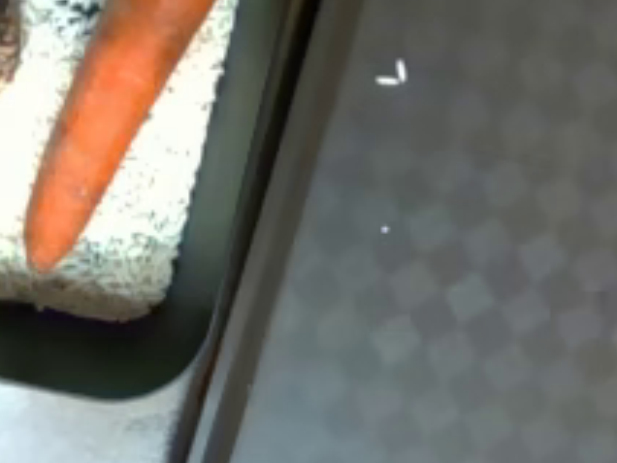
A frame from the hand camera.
<question>depth from camera for the spot at (1,13)
[cm] Leave out the unit.</question>
<answer>23.1</answer>
<question>How far away does the spot at (484,350) sit from the point where this was shot in cm? Leave out the unit.</question>
<answer>29.5</answer>
<question>The spot at (222,16) is how far from the spot at (368,234) in cm? Leave out the unit.</question>
<answer>7.6</answer>
<question>I want to know how far the spot at (260,260) is from the camera. [cm] Leave out the unit.</question>
<answer>27.3</answer>
<question>Tell me the distance from the viewpoint to the spot at (438,50). [cm] Leave out the unit.</question>
<answer>27.3</answer>
